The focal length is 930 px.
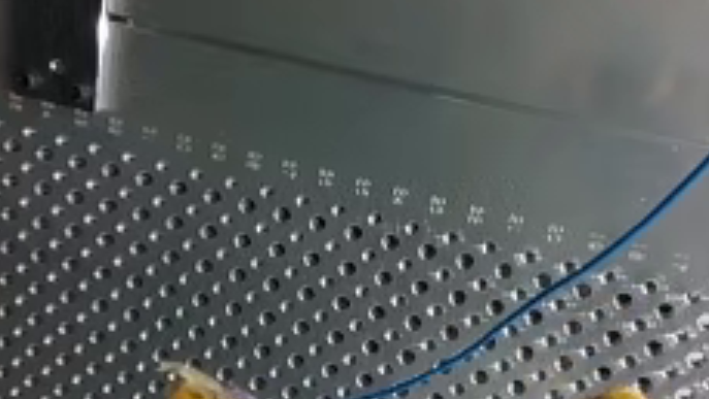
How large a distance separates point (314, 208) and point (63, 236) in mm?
152

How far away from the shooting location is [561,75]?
43.5cm

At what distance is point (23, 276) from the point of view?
1.801ft

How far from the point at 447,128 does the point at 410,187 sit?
3.5 cm

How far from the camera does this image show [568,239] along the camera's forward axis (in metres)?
0.45

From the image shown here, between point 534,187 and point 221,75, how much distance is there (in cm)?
16.9

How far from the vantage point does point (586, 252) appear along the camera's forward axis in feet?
1.47

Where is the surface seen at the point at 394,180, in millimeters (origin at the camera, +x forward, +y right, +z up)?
(470, 20, 9)

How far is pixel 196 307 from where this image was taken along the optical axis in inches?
20.45

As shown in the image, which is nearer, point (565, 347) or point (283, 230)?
point (565, 347)

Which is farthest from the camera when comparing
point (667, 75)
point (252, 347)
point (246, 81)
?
point (252, 347)

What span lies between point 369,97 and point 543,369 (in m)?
0.16

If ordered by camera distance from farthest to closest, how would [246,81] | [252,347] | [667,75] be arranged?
[252,347] > [246,81] > [667,75]

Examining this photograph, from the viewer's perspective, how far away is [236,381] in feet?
1.71

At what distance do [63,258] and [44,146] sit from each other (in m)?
0.06

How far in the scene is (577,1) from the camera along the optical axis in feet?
1.40

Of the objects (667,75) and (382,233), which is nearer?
(667,75)

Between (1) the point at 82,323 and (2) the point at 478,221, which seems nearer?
(2) the point at 478,221

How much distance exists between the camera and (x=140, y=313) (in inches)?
20.88

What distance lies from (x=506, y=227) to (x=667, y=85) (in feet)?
0.33

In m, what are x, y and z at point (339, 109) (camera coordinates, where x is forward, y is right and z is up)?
(0.471, -0.008, 0.045)

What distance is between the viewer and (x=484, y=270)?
465mm

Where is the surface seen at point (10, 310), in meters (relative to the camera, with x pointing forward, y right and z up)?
(0.557, -0.202, -0.066)
